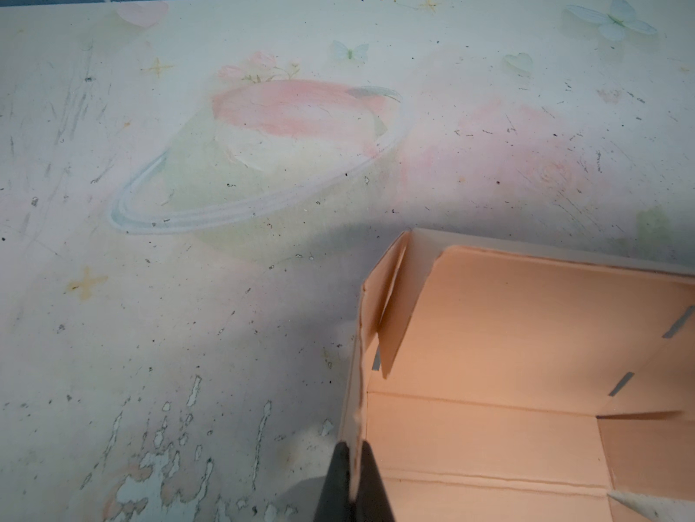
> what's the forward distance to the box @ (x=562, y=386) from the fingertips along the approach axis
0.060 m
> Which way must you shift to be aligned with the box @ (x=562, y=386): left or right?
right
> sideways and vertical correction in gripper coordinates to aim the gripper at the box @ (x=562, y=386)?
right 0.119 m, down 0.037 m
